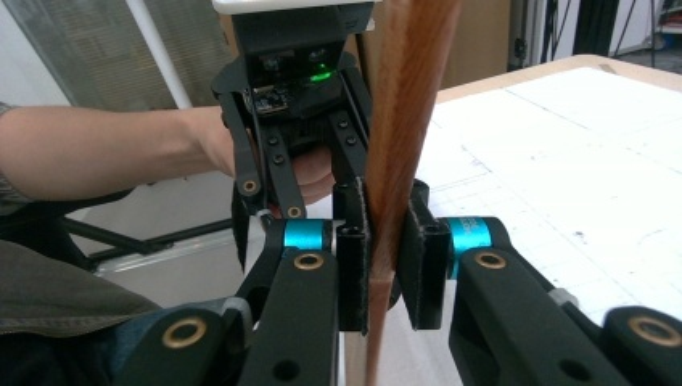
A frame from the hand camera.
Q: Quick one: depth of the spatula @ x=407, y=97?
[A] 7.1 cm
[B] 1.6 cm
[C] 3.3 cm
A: [A]
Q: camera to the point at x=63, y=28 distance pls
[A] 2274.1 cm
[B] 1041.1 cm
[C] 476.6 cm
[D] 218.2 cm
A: [D]
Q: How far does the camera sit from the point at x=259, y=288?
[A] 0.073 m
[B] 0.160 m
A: [A]
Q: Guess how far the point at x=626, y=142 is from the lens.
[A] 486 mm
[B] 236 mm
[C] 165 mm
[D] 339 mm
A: [D]
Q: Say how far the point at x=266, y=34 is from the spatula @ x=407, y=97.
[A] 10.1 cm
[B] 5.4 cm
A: [A]
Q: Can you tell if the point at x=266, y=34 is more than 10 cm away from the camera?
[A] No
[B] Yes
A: [B]
